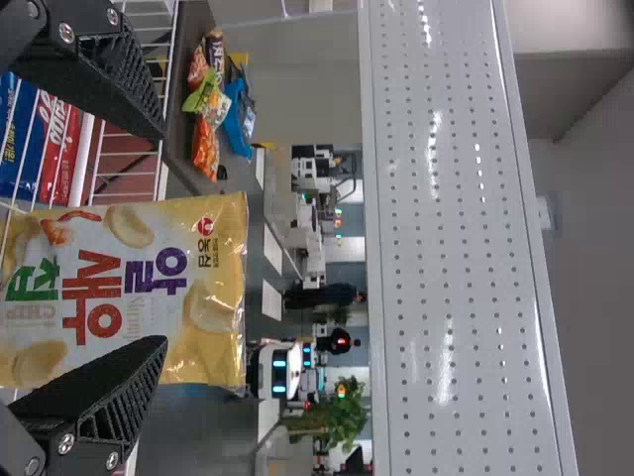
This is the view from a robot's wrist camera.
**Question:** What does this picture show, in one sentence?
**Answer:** A black gripper is at a yellow Korean snack bag beside a wire rack, with a perforated grey panel and a room of equipment beyond.

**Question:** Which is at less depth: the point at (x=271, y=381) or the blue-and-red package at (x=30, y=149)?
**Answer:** The blue-and-red package at (x=30, y=149).

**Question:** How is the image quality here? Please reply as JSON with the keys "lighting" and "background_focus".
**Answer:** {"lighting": "indoor, with bright reflections on the panel", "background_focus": "soft and slightly blurry"}

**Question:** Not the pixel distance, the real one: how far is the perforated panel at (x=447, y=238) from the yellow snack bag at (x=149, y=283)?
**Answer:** Approximately 299 mm.

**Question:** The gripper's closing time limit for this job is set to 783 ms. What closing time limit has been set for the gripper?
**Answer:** 783 ms

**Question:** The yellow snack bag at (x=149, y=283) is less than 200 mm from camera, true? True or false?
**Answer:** False.

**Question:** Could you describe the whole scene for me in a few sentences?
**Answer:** The view is turned on its side, with two black gripper fingers around a yellow snack bag with Korean lettering near a wire rack. A light grey panel full of small holes runs through the picture, and more colourful packets sit on a dark surface. In the background there is a large room with robotic-looking equipment and a leafy plant.

